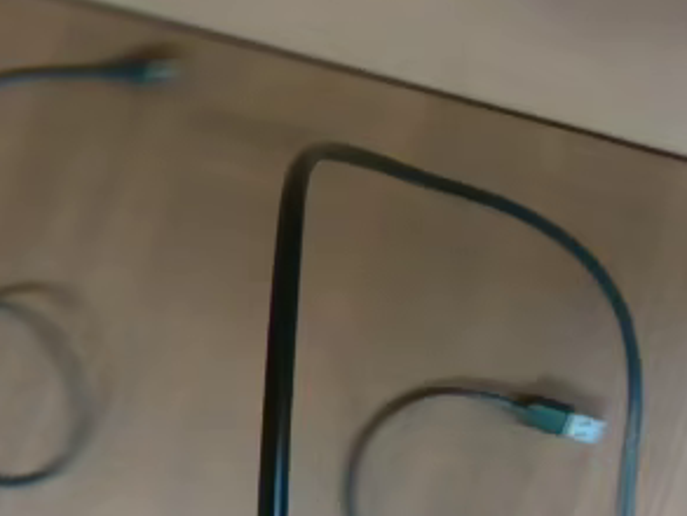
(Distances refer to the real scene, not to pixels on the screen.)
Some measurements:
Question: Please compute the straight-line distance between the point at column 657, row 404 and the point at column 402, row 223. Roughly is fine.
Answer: approx. 13 centimeters

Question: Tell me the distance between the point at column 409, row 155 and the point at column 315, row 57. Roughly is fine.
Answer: approx. 6 centimeters

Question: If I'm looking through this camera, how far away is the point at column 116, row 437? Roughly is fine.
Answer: approx. 35 centimeters

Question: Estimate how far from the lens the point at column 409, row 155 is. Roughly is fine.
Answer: approx. 35 centimeters

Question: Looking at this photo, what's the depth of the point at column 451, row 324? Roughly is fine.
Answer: approx. 34 centimeters

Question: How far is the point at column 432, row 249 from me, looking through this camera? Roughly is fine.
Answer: approx. 34 centimeters

